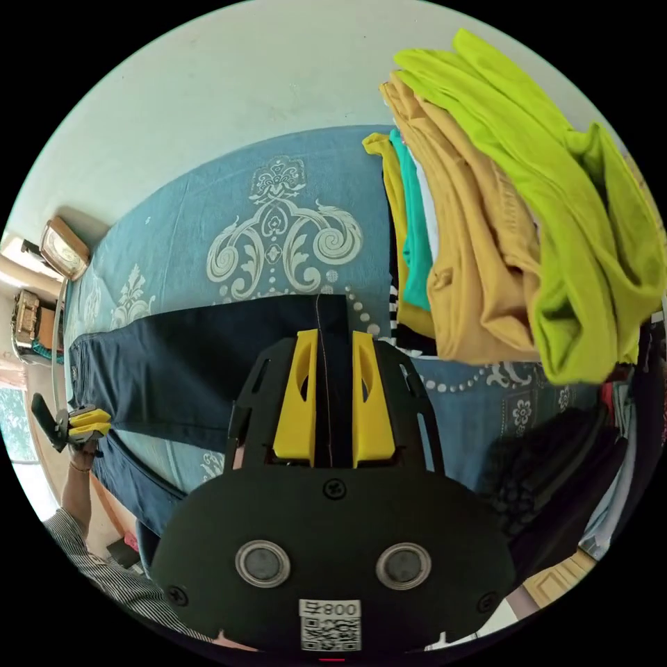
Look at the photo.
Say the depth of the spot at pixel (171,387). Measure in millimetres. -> It's 308 mm away.
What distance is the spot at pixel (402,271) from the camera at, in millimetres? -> 219 mm, roughly.
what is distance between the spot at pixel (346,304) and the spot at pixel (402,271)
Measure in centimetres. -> Estimated: 10 cm.
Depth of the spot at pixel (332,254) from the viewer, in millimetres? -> Approximately 298 mm.
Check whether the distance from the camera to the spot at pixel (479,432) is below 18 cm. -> No
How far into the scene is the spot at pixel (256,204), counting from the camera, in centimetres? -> Somewhere near 33 cm.
